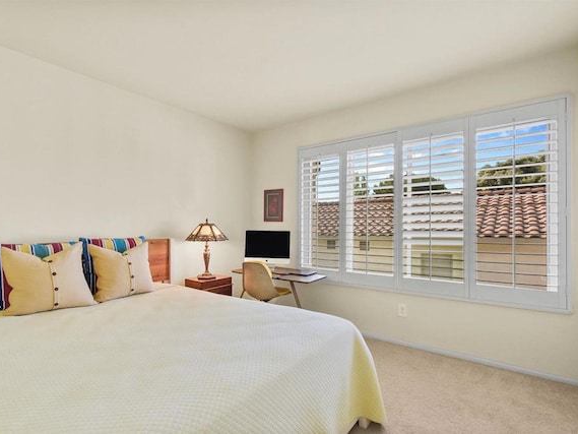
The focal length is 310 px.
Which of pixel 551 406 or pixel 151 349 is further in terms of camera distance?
pixel 551 406

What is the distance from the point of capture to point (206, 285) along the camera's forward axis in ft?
10.8

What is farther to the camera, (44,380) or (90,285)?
(90,285)

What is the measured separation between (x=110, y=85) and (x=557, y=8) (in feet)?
11.4

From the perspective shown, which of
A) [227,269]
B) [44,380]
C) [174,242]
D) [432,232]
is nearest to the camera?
[44,380]

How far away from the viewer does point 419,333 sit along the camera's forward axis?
2.93 meters

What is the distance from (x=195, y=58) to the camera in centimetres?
245

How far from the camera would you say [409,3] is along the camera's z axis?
1.82m

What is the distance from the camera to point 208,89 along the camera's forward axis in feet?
9.91

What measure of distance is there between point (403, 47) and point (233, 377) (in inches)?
94.7

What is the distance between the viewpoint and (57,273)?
2.11 metres

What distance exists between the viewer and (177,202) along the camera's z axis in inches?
136

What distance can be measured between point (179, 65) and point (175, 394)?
245cm

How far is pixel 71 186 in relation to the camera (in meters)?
2.64

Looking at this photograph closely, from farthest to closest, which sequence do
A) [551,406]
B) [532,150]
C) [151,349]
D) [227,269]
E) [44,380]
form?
1. [227,269]
2. [532,150]
3. [551,406]
4. [151,349]
5. [44,380]

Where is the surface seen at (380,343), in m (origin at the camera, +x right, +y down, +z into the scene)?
(0.93, 1.27, 3.09)

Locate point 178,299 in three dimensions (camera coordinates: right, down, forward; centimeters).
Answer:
(-85, 64, 239)

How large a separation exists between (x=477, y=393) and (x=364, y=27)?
2.65 metres

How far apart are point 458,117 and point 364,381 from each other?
2.35 meters

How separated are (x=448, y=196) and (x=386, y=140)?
0.85 metres

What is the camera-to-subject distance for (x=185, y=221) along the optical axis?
3.54 m

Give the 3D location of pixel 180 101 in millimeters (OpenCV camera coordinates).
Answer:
(-1152, -1231, 3288)

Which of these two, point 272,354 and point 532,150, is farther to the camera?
point 532,150
